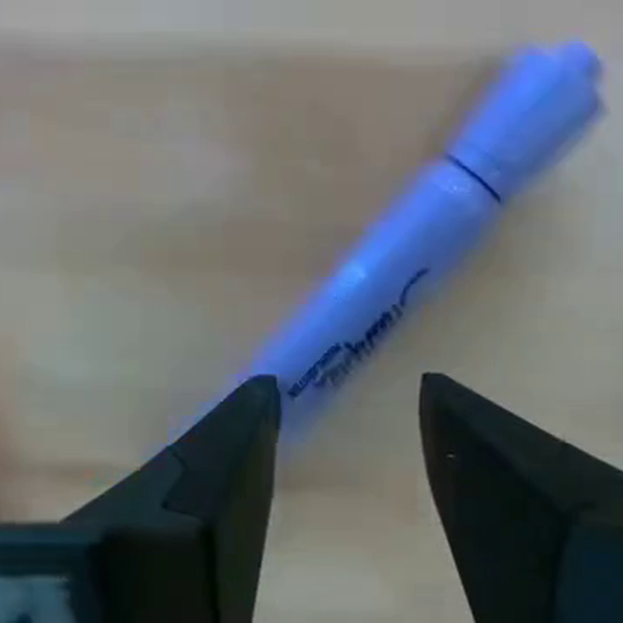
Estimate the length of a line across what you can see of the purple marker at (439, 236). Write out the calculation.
Actual size ≈ 1.6 cm
Edge pixels: (396, 200), (463, 257)
Size in the image = √((463 - 396)² + (257 - 200)²) = 88 px
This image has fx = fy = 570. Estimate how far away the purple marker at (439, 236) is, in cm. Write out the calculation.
Distance from the camera = focal length · actual size / size in the image = 570 · 1.6 / 88 = 10.4 cm
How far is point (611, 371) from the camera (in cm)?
12.8
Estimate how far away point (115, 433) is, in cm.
13.0
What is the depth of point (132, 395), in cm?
12.7
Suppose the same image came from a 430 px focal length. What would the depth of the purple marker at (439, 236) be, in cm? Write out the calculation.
Distance from the camera = focal length · actual size / size in the image = 430 · 1.6 / 88 = 7.8 cm
